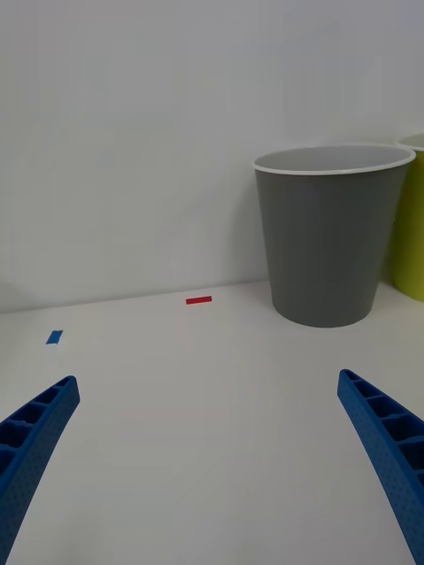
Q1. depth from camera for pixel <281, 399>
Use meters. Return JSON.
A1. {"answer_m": 0.398}

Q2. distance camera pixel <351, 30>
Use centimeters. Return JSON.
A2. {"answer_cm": 49.9}

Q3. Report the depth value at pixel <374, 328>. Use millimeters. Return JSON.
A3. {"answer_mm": 495}

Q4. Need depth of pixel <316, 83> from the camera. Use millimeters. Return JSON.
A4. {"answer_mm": 524}

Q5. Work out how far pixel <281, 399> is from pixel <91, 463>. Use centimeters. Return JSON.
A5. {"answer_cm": 21.3}

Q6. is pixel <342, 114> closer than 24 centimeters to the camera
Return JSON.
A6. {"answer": false}

